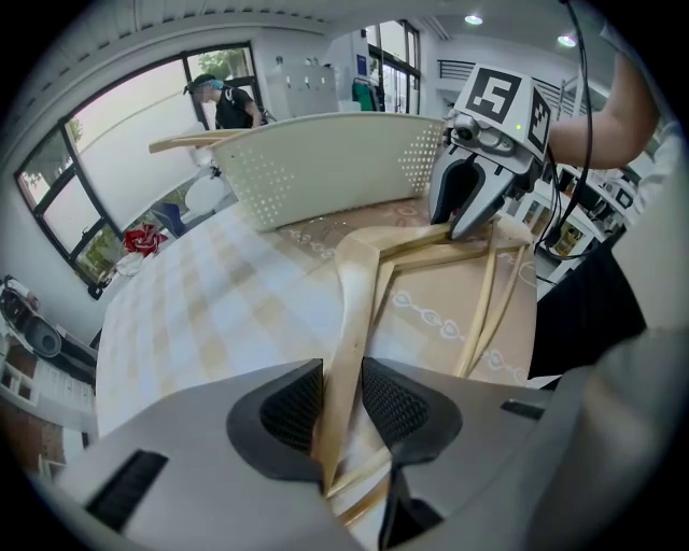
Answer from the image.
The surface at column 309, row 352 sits 0.125 meters from the camera.
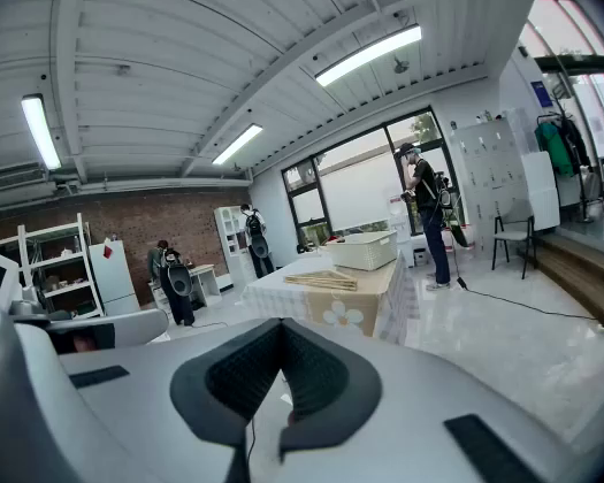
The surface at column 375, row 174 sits 3.186 meters from the camera.
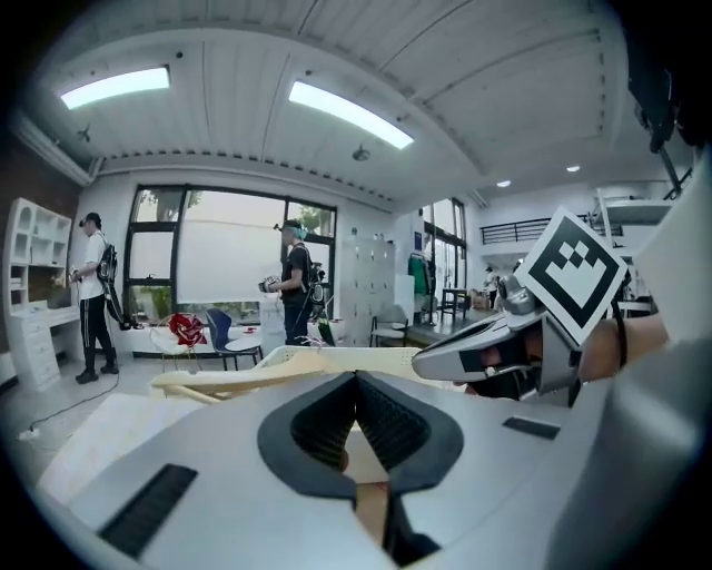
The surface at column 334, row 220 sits 3.098 meters from the camera.
